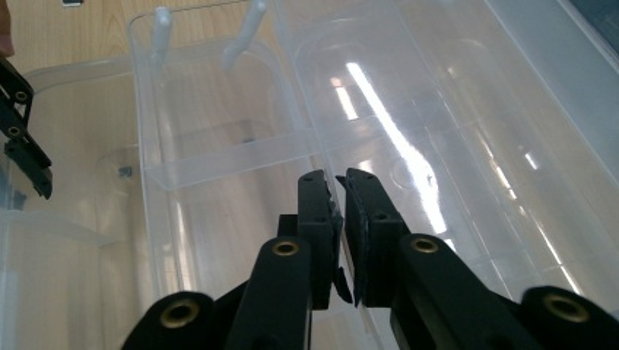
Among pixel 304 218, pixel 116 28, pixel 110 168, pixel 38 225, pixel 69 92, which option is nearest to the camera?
pixel 304 218

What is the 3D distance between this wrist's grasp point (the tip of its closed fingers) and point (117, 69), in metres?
0.212

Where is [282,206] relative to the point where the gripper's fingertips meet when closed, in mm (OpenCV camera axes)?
(-33, 23, 184)

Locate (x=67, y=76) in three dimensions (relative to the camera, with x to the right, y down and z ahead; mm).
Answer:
(-172, -71, 225)

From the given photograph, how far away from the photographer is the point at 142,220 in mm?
284

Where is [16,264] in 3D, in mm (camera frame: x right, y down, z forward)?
(-173, 53, 187)

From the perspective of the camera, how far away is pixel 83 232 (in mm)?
277

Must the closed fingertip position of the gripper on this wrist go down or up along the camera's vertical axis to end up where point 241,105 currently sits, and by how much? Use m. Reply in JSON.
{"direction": "up", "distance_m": 0.078}

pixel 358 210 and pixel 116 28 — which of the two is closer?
pixel 358 210

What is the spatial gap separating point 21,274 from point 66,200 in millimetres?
117

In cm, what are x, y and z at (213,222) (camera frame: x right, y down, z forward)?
(-8.6, 4.3, 28.7)

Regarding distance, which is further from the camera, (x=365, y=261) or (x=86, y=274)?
(x=86, y=274)

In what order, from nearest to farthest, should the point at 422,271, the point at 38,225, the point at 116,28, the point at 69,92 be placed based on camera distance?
the point at 422,271 → the point at 38,225 → the point at 69,92 → the point at 116,28

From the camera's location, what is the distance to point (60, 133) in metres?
0.258

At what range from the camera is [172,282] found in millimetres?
264

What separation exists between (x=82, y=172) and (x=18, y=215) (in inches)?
4.56

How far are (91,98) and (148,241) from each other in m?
0.127

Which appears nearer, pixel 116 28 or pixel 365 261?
pixel 365 261

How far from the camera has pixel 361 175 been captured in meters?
0.106

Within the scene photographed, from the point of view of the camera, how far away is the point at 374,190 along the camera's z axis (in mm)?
92

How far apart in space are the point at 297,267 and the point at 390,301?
3.1 cm

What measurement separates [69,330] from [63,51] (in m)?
0.294

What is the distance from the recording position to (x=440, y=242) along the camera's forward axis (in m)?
0.070

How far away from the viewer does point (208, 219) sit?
0.287m

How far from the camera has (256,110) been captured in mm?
328

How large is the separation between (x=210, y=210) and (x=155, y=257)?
59mm

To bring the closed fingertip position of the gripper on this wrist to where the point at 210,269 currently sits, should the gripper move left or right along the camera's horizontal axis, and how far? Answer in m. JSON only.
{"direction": "left", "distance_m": 0.092}
